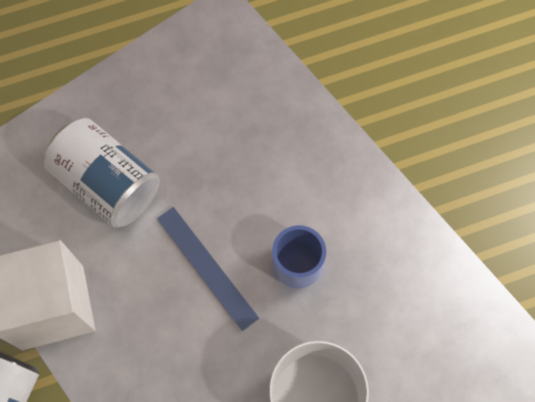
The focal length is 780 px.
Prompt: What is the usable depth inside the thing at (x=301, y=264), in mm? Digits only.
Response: 45

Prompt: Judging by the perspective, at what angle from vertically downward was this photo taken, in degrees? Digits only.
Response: 20

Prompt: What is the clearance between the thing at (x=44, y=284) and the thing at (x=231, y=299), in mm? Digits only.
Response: 96

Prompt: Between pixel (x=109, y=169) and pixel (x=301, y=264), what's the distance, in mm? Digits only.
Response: 230

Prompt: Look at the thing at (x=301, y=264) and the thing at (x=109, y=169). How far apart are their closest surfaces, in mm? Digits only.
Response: 146

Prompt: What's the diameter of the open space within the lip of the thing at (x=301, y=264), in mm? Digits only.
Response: 48

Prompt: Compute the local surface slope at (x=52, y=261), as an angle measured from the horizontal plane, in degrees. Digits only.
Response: 0

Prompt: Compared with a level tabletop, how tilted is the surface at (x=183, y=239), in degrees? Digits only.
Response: 0

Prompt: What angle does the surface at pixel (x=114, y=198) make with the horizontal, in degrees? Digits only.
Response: 29

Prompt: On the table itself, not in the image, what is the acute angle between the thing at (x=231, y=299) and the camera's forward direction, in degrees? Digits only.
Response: 36

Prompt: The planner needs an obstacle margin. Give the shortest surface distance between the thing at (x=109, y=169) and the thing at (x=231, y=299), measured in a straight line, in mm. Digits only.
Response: 17

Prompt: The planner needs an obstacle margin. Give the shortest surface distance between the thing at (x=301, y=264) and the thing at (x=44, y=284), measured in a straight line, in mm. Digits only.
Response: 201

